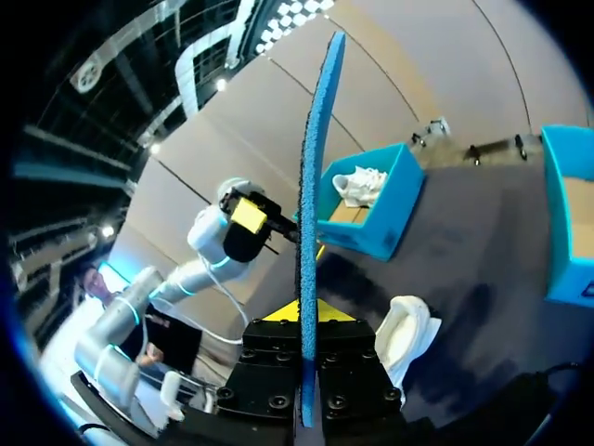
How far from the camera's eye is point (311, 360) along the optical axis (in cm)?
7.3

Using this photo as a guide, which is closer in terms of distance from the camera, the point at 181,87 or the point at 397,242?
the point at 397,242

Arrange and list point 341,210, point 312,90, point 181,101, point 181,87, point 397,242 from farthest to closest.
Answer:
point 181,101 → point 181,87 → point 312,90 → point 341,210 → point 397,242

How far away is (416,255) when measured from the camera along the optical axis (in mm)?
418

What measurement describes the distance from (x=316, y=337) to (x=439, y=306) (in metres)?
0.356

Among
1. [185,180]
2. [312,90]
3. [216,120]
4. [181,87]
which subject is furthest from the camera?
[181,87]

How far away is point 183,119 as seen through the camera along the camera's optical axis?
4516 millimetres

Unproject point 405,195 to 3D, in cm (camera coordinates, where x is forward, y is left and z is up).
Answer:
(47.7, -25.5, 8.8)

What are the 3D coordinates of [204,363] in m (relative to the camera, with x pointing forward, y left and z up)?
(0.847, 0.642, -0.822)

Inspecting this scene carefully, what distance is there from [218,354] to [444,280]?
1303 millimetres

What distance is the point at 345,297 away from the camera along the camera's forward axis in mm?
501

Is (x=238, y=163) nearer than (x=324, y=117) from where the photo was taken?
No

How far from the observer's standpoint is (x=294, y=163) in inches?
73.04

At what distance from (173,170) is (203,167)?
0.898 feet

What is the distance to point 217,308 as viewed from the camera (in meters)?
1.779

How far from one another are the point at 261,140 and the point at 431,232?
5.580ft

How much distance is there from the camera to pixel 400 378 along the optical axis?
214 mm

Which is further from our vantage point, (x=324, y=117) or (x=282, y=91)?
(x=282, y=91)

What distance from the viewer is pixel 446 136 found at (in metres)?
1.593

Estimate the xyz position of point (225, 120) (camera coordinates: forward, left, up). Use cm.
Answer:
(150.0, 79.6, 100.9)

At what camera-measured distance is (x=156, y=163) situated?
3.797 feet

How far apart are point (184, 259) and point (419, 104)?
301.7cm

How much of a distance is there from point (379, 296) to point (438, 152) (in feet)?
6.166
